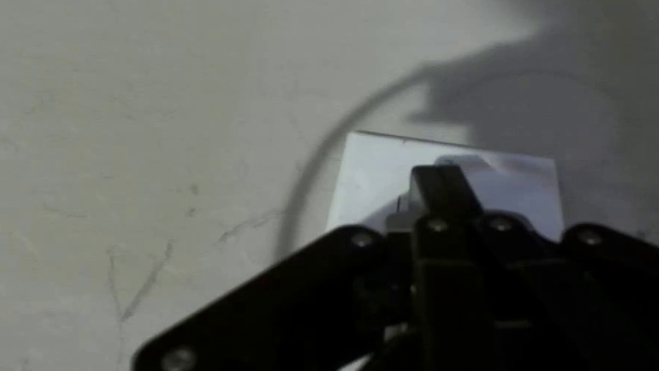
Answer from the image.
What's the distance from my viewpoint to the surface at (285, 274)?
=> About 11.0 cm.
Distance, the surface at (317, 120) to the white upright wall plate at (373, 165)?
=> It comes to 3.3 cm.
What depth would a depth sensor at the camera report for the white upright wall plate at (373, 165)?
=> Its depth is about 20.8 cm.
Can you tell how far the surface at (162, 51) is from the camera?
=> Depth: 25.3 cm.
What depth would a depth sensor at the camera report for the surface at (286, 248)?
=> Approximately 18.6 cm.
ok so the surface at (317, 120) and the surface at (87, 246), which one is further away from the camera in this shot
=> Probably the surface at (317, 120).
